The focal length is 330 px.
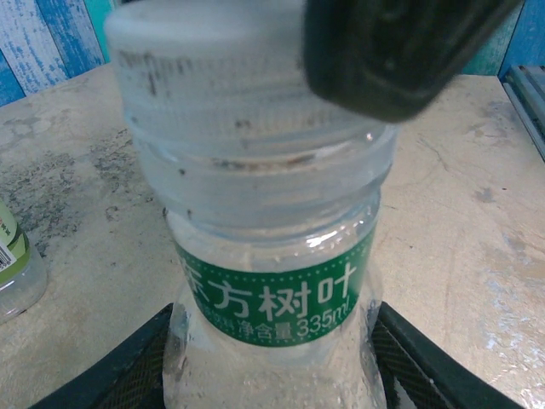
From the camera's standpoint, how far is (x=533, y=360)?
0.547 ft

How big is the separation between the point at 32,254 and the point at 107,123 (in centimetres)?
26.9

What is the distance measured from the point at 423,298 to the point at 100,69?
68.8cm

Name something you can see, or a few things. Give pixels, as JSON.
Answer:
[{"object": "green-label bottle", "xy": [272, 290]}]

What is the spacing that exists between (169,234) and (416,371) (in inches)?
8.66

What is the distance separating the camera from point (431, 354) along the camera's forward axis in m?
0.063

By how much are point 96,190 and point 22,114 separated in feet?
0.920

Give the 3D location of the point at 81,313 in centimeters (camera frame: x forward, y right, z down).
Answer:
(20.2, -11.8, 6.6)

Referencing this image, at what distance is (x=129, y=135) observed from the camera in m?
0.399

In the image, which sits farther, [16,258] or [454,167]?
[454,167]

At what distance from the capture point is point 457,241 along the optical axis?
23.4 centimetres

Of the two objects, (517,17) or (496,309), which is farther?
(517,17)

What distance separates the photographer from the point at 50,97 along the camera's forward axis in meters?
0.522

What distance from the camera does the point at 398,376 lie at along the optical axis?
74 millimetres

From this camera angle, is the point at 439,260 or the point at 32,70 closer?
the point at 439,260

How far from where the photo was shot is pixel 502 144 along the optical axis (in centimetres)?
33.8

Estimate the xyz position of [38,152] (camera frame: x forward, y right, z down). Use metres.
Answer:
(0.375, -0.268, -0.059)

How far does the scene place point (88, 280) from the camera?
222 mm
